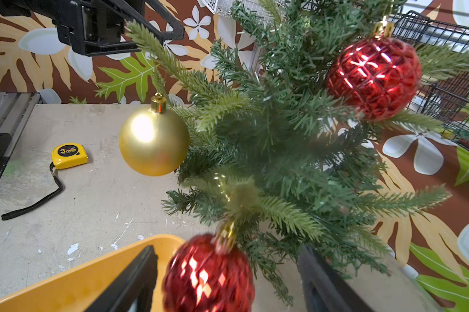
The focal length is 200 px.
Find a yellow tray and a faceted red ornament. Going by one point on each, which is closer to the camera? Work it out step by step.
Yellow tray: pixel (57, 298), depth ~ 24.4 cm
Faceted red ornament: pixel (207, 281), depth ~ 9.3 cm
Depths: 9.3 < 24.4
Answer: faceted red ornament
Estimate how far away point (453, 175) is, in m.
0.38
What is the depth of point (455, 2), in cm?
35.5
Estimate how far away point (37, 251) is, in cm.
30.5
